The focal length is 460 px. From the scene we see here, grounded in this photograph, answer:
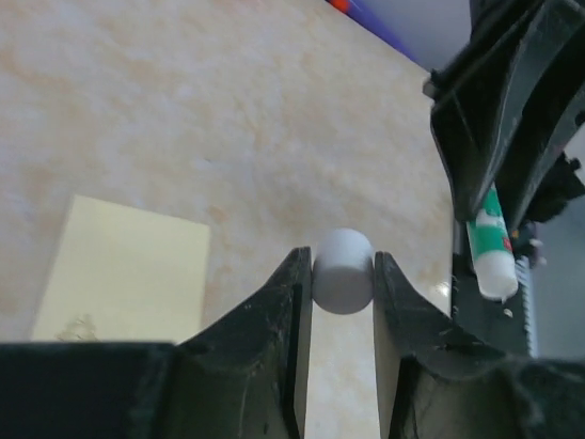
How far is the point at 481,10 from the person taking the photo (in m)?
0.292

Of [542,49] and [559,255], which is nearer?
[542,49]

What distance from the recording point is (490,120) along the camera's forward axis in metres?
0.236

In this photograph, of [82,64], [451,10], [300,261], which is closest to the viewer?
[300,261]

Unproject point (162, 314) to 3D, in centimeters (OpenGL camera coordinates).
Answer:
(-9.8, -7.3, -36.8)

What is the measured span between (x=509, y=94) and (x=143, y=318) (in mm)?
295

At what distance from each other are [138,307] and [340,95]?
1.219 ft

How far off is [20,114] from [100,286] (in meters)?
0.160

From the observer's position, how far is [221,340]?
8.0 cm

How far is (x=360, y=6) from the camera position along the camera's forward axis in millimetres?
717

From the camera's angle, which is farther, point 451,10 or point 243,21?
point 451,10

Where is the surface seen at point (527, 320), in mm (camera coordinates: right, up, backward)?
(292, -126, -548)

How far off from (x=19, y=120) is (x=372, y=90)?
424 millimetres

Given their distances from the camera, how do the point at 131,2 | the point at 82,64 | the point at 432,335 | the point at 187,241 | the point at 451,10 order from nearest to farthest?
1. the point at 432,335
2. the point at 187,241
3. the point at 82,64
4. the point at 131,2
5. the point at 451,10

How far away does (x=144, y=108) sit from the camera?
45.1cm

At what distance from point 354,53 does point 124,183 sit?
40.3cm

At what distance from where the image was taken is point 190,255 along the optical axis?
0.401m

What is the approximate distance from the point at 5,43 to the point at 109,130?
113 mm

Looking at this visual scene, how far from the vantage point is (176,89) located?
47.9cm

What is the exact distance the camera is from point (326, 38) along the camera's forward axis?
64.4 centimetres

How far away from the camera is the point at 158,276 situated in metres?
0.381

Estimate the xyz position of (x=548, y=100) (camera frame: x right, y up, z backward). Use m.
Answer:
(0.144, 0.067, -0.243)

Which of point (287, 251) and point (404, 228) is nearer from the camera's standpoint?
point (287, 251)
